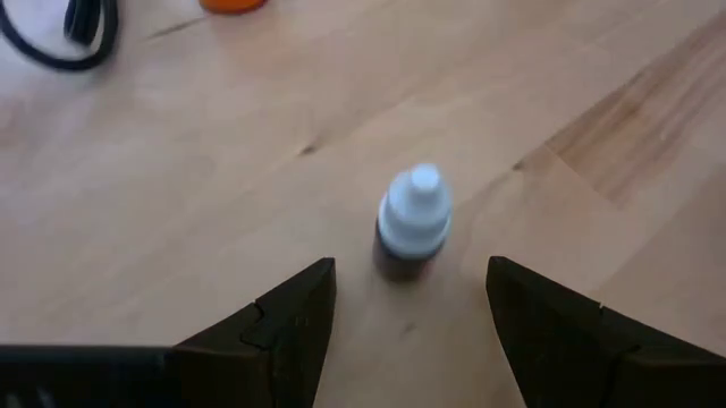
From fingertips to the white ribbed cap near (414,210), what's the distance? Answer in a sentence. The Euclidean distance from the gripper fingertips to the white ribbed cap near (414,210) is 2.6 centimetres.
